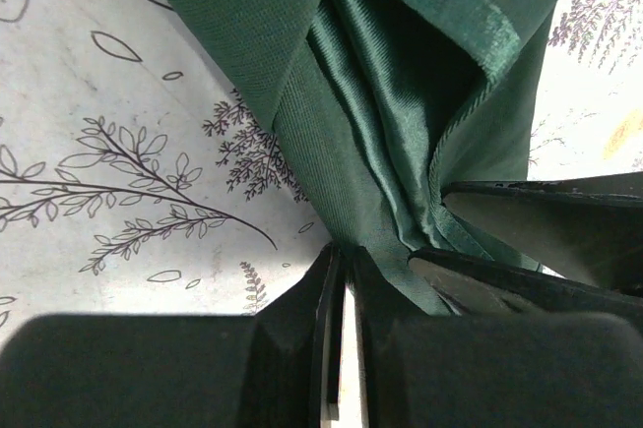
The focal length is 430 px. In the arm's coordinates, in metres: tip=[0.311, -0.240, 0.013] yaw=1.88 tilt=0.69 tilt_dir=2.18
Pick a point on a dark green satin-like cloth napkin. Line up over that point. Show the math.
Dark green satin-like cloth napkin: at (376, 49)
Spot straight below the gripper: (339, 244)
Offset right in the image ≈ 0.008 m
Offset up in the image ≈ 0.070 m
Image right, in the arm's axes = (cos(yaw), sin(yaw)) = (cos(1.88), sin(1.88)) = (-0.304, 0.953)
Image up, in the arm's axes = (-sin(yaw), cos(yaw)) = (-0.953, -0.304)
Move = offset right * image right + offset up * image up = 0.008 * (-0.304, 0.953) + 0.070 * (-0.953, -0.304) = (-0.069, -0.014) m
New position = tip + move = (0.311, -0.240) + (-0.069, -0.014) = (0.242, -0.254) m
Length of the move = sqrt((-0.069)^2 + (-0.014)^2) = 0.070 m
Lined up to begin with (within 0.02 m)? 0.070 >= 0.02, so no
